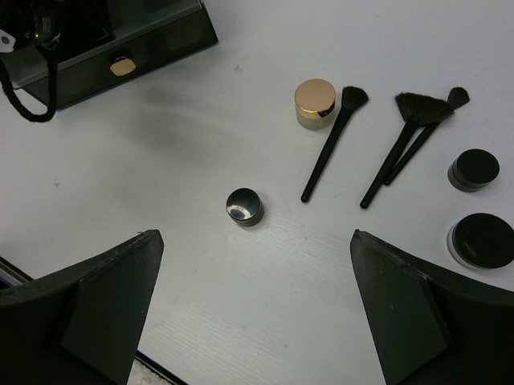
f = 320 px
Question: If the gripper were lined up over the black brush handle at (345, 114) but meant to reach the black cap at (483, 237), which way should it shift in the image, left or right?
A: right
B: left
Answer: A

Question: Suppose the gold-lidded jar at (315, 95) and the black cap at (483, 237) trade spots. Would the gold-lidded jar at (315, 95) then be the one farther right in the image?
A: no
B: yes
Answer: B

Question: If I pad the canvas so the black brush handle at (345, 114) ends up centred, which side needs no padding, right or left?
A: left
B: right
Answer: A

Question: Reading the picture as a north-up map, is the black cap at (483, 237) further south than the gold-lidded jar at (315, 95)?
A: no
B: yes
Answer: B

